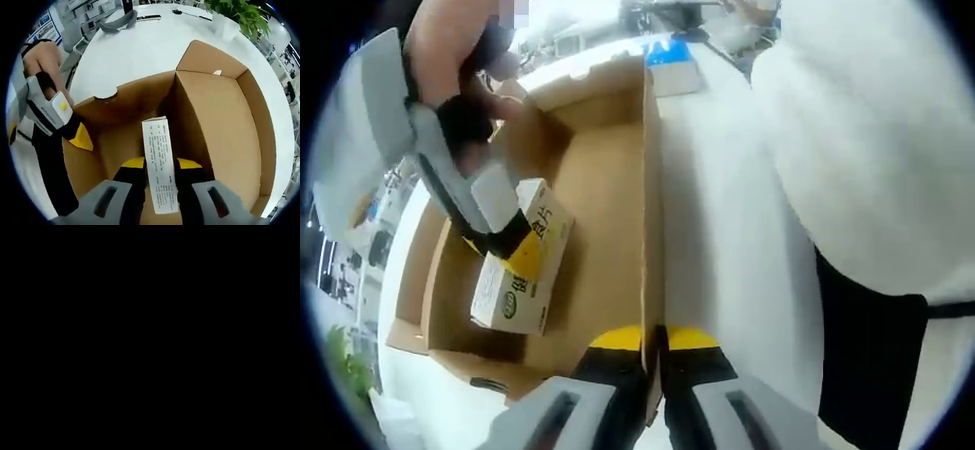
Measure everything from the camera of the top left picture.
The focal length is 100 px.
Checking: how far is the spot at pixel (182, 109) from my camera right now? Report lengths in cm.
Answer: 10 centimeters
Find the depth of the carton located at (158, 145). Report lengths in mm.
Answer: 94 millimeters
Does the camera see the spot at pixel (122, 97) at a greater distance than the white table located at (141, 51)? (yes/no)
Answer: No
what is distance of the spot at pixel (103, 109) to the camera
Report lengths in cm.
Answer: 11 centimeters
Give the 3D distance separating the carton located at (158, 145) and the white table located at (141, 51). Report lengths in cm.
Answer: 25 centimeters
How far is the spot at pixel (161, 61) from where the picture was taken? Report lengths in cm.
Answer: 21 centimeters
